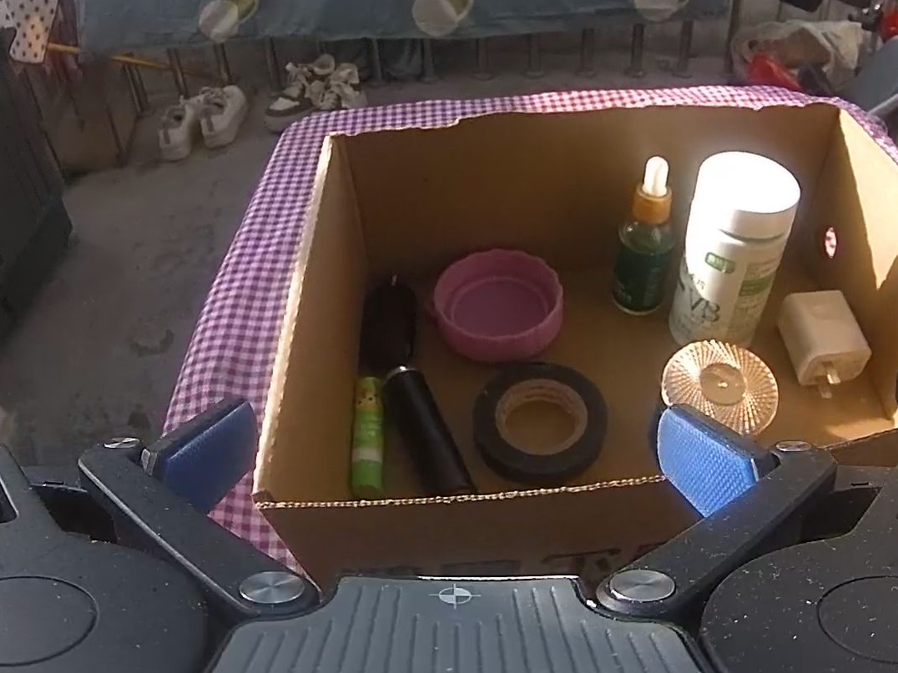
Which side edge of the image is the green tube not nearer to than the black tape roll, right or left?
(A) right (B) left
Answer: (A)
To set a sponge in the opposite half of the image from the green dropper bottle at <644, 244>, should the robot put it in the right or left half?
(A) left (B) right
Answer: (A)
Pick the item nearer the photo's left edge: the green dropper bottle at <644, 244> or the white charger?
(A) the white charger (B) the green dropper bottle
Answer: (B)
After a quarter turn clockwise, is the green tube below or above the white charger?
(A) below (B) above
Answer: (B)
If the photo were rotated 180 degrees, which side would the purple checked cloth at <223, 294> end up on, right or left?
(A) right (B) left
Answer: (A)
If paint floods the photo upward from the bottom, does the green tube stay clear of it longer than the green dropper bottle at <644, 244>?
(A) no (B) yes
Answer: (A)
